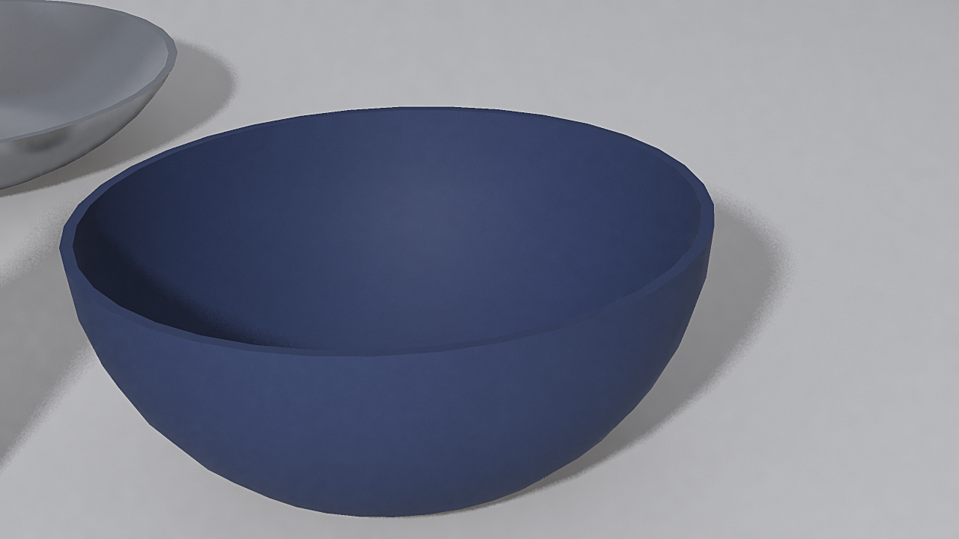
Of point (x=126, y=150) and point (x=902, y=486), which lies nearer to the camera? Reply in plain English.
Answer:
When point (x=126, y=150) and point (x=902, y=486) are compared by distance to the camera, the closer is point (x=902, y=486).
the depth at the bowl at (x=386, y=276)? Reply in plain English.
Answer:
From the viewpoint of this photo, the bowl at (x=386, y=276) is 59.3 centimetres away.
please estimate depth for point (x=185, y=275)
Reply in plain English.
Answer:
The range from the camera to point (x=185, y=275) is 57.0 centimetres.
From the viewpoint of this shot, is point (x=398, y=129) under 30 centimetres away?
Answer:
no
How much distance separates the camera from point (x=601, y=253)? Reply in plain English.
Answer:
The z-distance from the camera to point (x=601, y=253) is 57.2 centimetres.
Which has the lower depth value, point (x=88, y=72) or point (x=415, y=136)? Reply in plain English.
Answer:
Between point (x=88, y=72) and point (x=415, y=136), the one that comes first in depth is point (x=415, y=136).
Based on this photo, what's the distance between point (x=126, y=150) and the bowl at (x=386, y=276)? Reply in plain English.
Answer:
Straight-line distance, point (x=126, y=150) to the bowl at (x=386, y=276): 18.6 centimetres.
